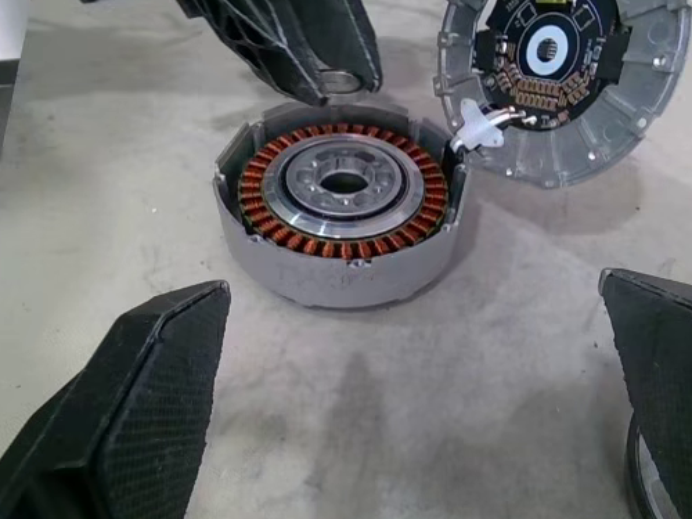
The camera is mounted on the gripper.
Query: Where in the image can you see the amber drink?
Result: Amber drink not found
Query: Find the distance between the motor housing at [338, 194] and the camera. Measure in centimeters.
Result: 18.7 cm
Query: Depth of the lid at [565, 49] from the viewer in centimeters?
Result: 17.2 cm
